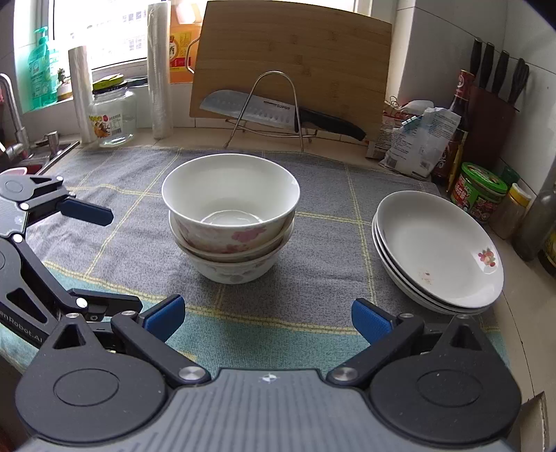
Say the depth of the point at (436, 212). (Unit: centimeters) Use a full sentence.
In camera coordinates, the point at (436, 212) has a depth of 30.0 centimeters.
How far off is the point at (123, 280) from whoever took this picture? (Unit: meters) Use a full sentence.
The estimated depth of the point at (123, 280) from the camera is 0.231 meters.
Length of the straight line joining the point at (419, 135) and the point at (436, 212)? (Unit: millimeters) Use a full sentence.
The point at (419, 135) and the point at (436, 212) are 188 millimeters apart.
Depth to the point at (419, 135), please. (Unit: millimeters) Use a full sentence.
The distance from the camera to the point at (419, 135) is 395 millimeters.
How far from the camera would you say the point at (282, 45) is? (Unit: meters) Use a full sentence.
The point at (282, 45) has a depth from the camera of 0.365 meters.
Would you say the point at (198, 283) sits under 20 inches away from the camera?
yes
